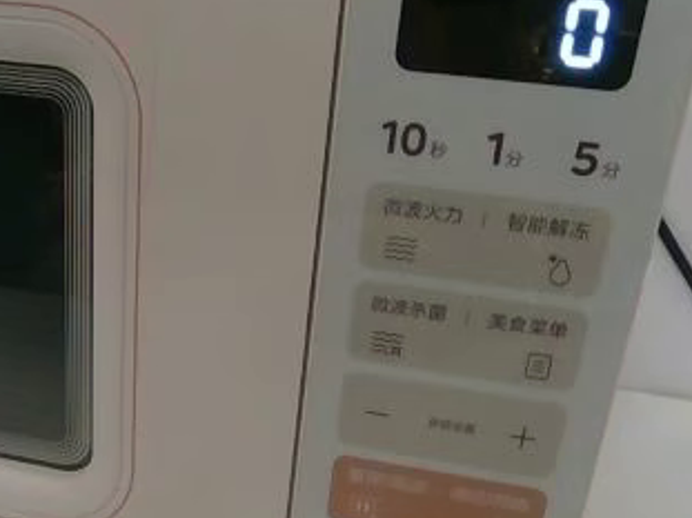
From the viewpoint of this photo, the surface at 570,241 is 221mm away.
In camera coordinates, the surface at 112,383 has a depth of 252mm.
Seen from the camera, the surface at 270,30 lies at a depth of 214mm.
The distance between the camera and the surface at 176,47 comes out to 218mm.
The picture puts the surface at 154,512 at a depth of 263mm.
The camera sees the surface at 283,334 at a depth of 238mm.
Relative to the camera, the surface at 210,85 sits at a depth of 220mm.
